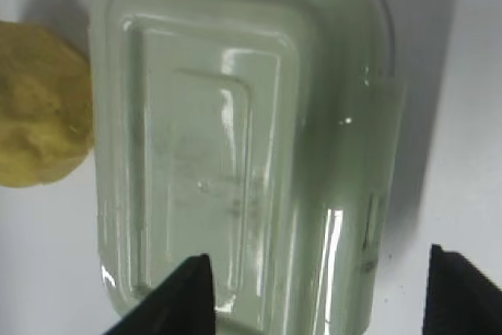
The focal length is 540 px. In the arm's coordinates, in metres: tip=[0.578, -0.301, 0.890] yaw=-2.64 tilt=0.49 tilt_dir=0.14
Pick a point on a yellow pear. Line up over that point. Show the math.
Yellow pear: at (32, 82)
Spot straight below the gripper: (388, 224)
Offset right in the image ≈ -0.155 m
Offset up in the image ≈ 0.037 m
Image right, in the arm's axes = (cos(yaw), sin(yaw)) = (cos(-2.64), sin(-2.64)) = (-0.877, -0.481)
Image up, in the arm's axes = (-sin(yaw), cos(yaw)) = (0.481, -0.877)
Move = offset right · image right + offset up · image up = -0.155 · (-0.877, -0.481) + 0.037 · (0.481, -0.877) = (0.154, 0.042) m
New position = tip + move = (0.578, -0.301) + (0.154, 0.042) = (0.732, -0.259) m
Distance to move = √(0.154² + 0.042²) = 0.160 m
Already lined up (within 0.02 m)? 0.160 ≥ 0.02, so no
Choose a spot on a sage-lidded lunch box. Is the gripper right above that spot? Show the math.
Sage-lidded lunch box: at (248, 93)
Spot straight below the gripper: (388, 224)
Offset right in the image ≈ -0.039 m
Offset up in the image ≈ 0.040 m
Image right, in the arm's axes = (cos(yaw), sin(yaw)) = (cos(-2.64), sin(-2.64)) = (-0.877, -0.481)
Image up, in the arm's axes = (-sin(yaw), cos(yaw)) = (0.481, -0.877)
Move = offset right · image right + offset up · image up = -0.039 · (-0.877, -0.481) + 0.040 · (0.481, -0.877) = (0.053, -0.016) m
New position = tip + move = (0.578, -0.301) + (0.053, -0.016) = (0.631, -0.317) m
Distance to move = √(0.053² + (-0.016)²) = 0.055 m
Lined up (within 0.02 m)? 0.055 ≥ 0.02, so no
